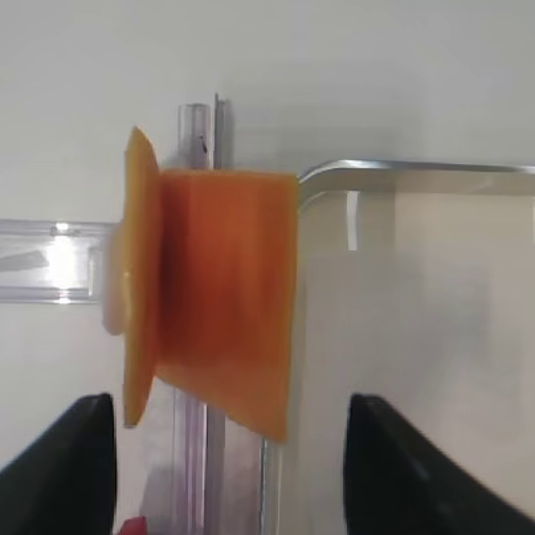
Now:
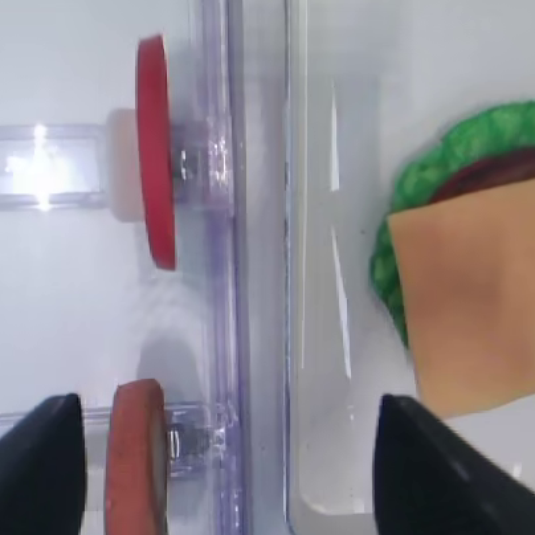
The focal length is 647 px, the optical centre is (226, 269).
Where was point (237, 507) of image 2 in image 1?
out of view
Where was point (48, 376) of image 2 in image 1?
out of view
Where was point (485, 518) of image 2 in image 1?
on the gripper
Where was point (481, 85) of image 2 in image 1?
hidden
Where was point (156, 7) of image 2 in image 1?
[142, 433]
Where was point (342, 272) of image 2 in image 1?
out of view
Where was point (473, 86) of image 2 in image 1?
hidden
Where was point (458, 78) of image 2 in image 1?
hidden
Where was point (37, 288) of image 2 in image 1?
out of view
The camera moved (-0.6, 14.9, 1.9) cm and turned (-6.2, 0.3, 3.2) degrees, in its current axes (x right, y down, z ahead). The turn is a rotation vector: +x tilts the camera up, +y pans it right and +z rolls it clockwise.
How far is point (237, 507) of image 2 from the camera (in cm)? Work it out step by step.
In image 1: out of view, so can't triangulate
Estimated depth: about 31.4 cm
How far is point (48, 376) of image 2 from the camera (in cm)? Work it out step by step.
In image 1: out of view, so can't triangulate
Estimated depth: about 29.5 cm
